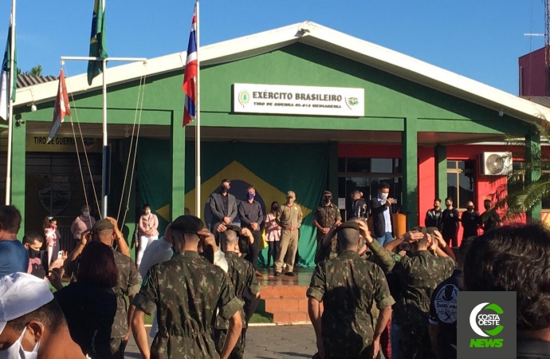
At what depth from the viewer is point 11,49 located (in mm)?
13984

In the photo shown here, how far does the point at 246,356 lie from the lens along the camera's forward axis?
9.73 metres

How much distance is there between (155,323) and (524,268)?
4.92 metres

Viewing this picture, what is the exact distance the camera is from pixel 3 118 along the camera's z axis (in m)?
13.4

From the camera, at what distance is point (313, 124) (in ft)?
50.6

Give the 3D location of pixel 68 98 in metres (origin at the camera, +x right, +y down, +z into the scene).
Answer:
(-3.92, -1.54, 14.15)

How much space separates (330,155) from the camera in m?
20.0

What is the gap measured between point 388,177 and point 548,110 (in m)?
5.54

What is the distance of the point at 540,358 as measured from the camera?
2.26 m

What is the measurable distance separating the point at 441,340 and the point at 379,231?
1203cm

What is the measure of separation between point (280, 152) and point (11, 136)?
7.98 metres

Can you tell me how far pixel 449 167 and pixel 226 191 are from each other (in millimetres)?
8565

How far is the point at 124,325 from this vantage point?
19.3 ft

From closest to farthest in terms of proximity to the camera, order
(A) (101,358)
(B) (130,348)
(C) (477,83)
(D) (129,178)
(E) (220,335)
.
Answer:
(A) (101,358) → (E) (220,335) → (B) (130,348) → (C) (477,83) → (D) (129,178)

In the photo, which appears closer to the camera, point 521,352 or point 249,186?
point 521,352

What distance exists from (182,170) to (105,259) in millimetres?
9636

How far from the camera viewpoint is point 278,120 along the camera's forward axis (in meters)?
15.2

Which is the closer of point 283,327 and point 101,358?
point 101,358

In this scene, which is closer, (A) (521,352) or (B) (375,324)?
(A) (521,352)

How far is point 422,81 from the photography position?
1598 centimetres

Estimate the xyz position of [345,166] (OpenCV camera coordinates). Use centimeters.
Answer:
(195, -36, 2058)

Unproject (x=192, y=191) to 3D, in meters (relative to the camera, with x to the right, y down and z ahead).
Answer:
(-2.10, 0.29, 18.92)

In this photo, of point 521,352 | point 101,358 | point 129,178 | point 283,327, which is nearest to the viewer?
point 521,352
